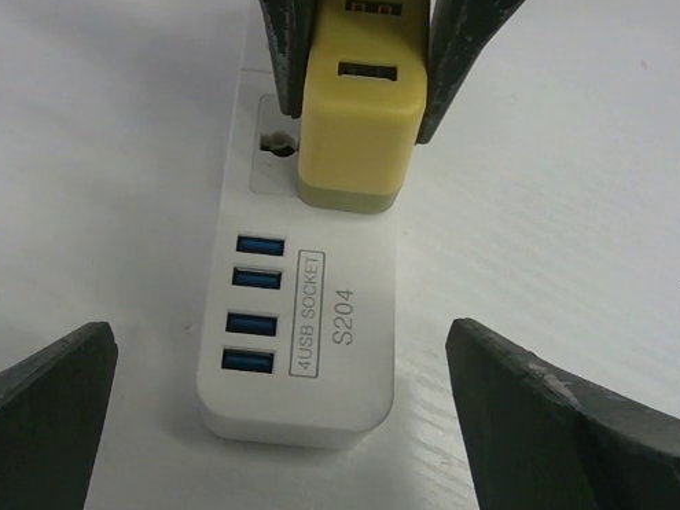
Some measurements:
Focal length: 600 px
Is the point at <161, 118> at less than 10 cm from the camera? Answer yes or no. no
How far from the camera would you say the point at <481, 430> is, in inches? 5.0 in
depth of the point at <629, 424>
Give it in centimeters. 8.7 cm
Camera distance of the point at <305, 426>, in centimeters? 13.8 cm
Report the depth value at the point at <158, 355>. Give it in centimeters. 16.9 cm
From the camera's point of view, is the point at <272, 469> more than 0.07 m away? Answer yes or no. yes
